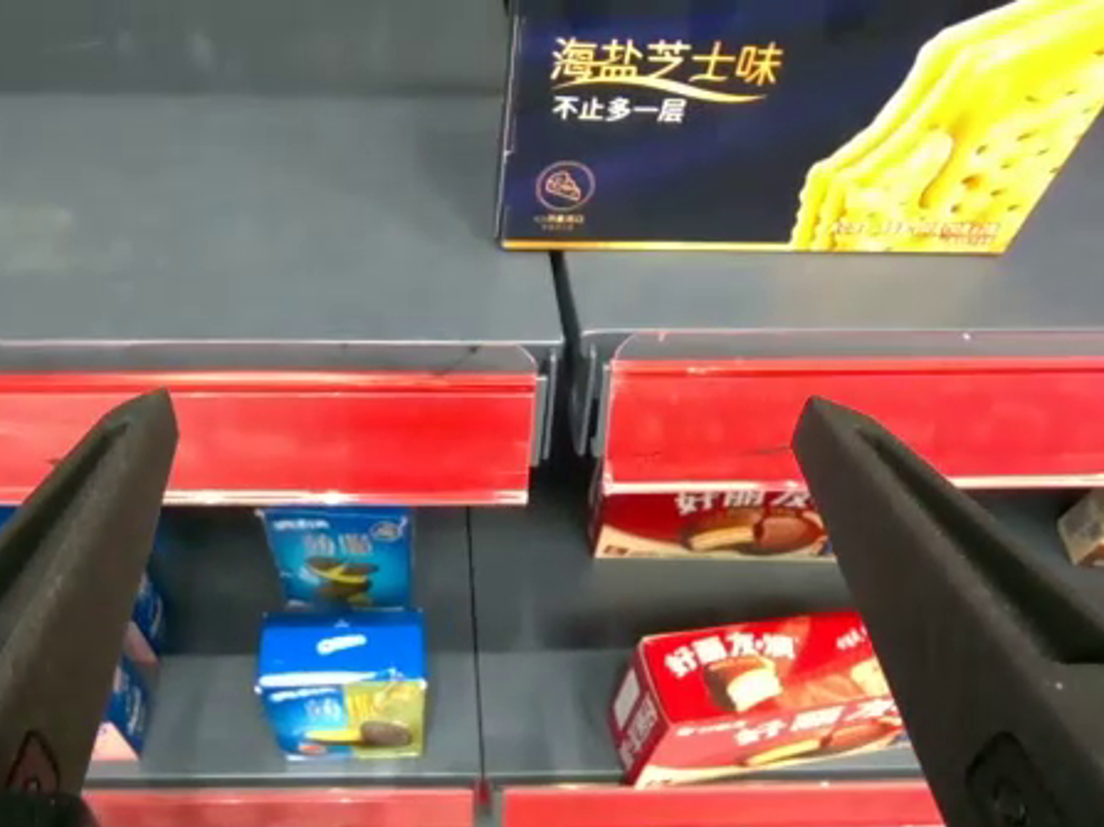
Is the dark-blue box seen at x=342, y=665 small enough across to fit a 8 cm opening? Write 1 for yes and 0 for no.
0
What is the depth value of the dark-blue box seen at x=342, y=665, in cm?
~49 cm
